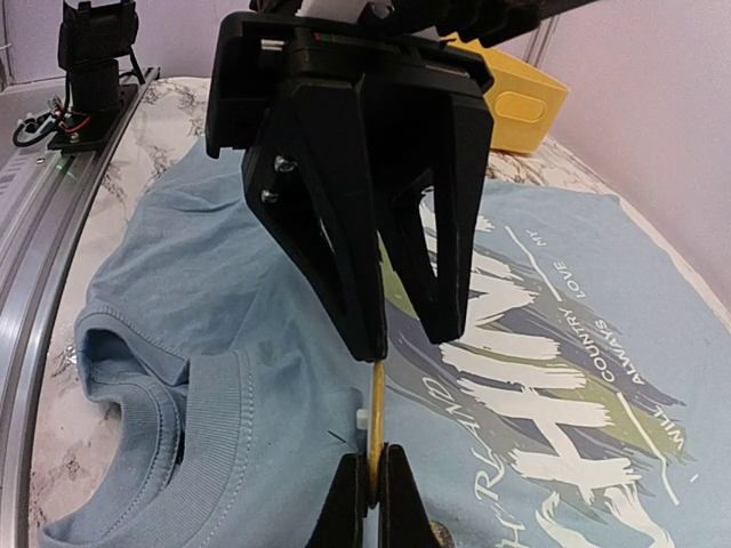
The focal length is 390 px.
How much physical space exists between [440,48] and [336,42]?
0.144ft

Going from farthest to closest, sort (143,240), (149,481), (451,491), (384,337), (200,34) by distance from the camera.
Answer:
(200,34)
(143,240)
(451,491)
(149,481)
(384,337)

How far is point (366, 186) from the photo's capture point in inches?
3.99

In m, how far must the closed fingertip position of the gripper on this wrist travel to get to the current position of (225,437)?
0.081

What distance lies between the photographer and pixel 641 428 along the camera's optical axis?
20.8cm

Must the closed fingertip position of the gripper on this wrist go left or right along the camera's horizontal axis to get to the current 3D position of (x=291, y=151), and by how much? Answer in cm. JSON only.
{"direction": "left", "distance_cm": 1.8}

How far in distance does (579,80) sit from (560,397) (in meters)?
0.676

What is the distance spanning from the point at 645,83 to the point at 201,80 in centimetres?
72.3

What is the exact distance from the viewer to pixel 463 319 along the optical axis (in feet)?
0.401

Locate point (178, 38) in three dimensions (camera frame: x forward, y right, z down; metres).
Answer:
(0.522, -0.290, -0.382)

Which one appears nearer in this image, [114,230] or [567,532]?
[567,532]

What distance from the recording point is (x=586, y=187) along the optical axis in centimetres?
51.3

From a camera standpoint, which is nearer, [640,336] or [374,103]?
[374,103]

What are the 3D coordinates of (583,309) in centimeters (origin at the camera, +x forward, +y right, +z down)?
(28.9, 18.8, 3.2)

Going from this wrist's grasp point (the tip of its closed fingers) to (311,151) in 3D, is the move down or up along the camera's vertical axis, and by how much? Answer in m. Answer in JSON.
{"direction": "up", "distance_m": 0.082}

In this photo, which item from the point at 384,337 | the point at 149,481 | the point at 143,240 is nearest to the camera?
the point at 384,337

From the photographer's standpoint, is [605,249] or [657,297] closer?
[657,297]

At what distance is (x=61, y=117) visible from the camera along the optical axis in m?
0.318

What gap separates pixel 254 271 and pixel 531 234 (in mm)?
261

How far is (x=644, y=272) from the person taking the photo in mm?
362

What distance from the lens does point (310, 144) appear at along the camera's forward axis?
0.095 meters

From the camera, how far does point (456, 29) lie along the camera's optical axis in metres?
0.105

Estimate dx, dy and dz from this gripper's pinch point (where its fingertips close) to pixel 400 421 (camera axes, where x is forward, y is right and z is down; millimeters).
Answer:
(90, 20, 22)

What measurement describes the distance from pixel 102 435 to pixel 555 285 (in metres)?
0.334

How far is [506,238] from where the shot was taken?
1.116ft

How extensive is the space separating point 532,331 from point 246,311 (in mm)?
193

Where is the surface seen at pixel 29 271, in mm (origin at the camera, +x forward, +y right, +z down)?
(207, -226, 0)
